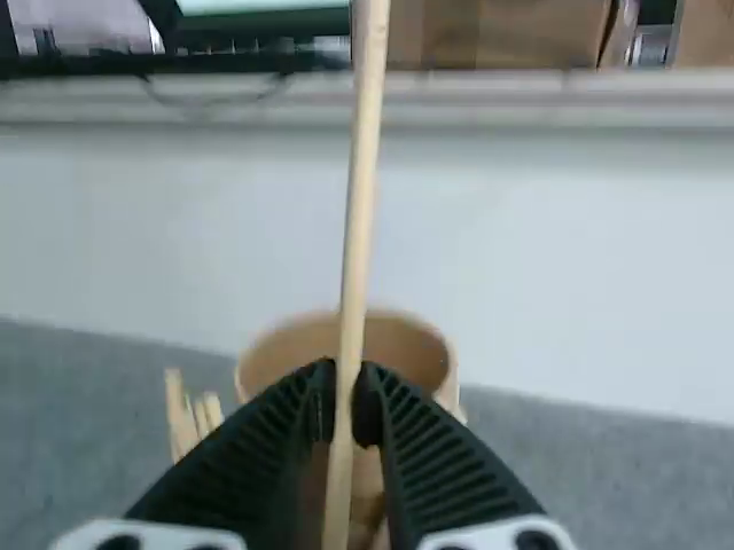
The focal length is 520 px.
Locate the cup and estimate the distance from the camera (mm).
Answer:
[407, 350], 208 mm

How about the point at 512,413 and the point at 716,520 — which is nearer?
the point at 716,520

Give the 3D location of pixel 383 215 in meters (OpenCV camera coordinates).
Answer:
(0.003, -0.049, 0.428)

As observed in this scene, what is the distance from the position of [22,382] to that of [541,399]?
0.458m

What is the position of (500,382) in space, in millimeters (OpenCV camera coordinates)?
(104, 93, 449)

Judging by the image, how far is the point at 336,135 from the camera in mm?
416

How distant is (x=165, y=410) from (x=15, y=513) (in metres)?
0.123

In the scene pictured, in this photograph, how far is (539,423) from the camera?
40.4 centimetres

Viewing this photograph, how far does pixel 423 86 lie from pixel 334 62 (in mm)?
77

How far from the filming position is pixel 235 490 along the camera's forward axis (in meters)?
0.083

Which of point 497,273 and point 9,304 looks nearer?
point 497,273

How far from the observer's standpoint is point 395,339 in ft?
0.692

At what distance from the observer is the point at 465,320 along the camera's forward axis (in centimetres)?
43.9

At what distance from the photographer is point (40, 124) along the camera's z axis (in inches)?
19.28

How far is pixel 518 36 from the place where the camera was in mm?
333

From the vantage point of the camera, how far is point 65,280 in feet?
1.806

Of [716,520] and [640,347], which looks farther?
[640,347]

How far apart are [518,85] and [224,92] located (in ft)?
0.731
